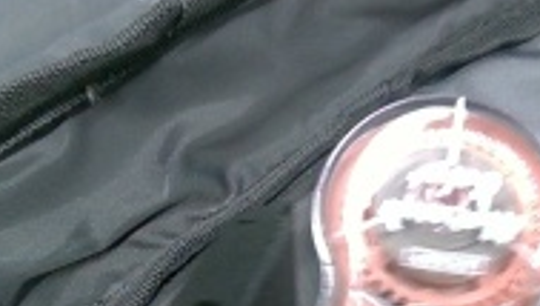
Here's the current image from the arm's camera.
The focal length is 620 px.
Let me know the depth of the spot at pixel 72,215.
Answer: About 0.134 meters
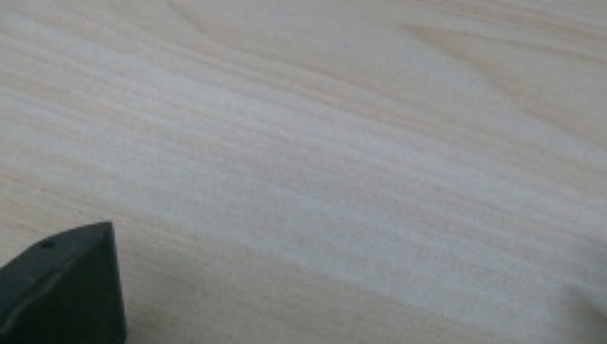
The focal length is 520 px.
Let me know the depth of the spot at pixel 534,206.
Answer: About 0.108 meters
